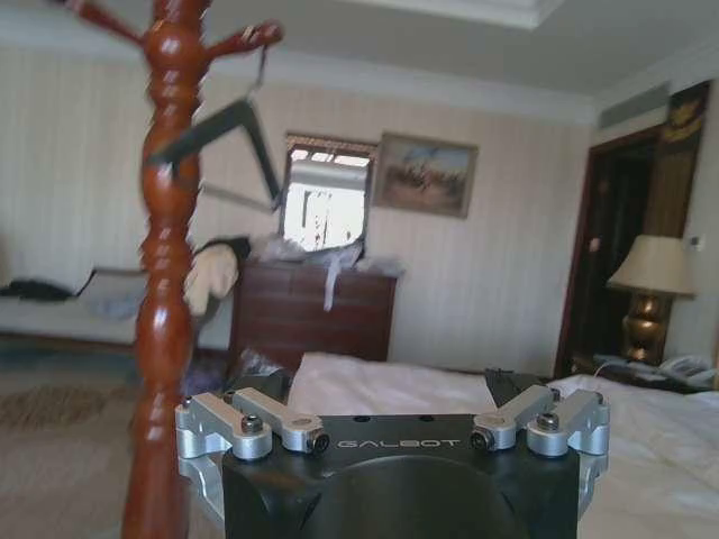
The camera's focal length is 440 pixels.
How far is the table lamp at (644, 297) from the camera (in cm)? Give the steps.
Actual size ≈ 63.0 cm
Edges: (624, 338), (675, 238)
Size in pixels = √((675 − 624)² + (338 − 238)²) = 112 px
Distance from the camera = focal length × actual size / size in pixels = 440 × 63.0 / 112 = 247.5 cm
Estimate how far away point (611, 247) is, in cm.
368.1
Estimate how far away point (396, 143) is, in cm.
365.9
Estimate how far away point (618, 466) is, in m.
1.15
